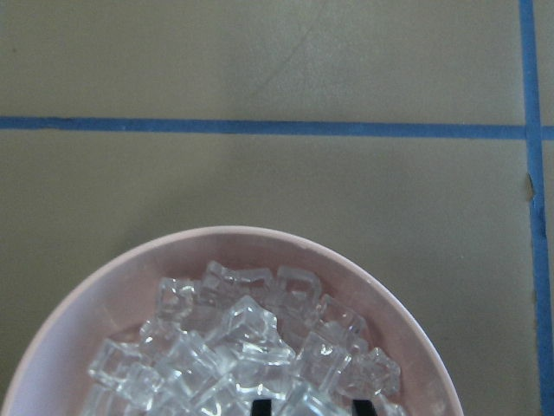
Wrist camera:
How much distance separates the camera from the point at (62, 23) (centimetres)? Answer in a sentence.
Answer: From the lens, the point at (62, 23) is about 31.1 centimetres away.
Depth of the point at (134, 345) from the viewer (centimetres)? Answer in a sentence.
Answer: Relative to the camera, the point at (134, 345) sits at a depth of 22.6 centimetres.
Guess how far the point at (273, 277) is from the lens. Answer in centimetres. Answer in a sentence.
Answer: The estimated depth of the point at (273, 277) from the camera is 22.2 centimetres.
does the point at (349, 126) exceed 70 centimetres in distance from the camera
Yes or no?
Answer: no
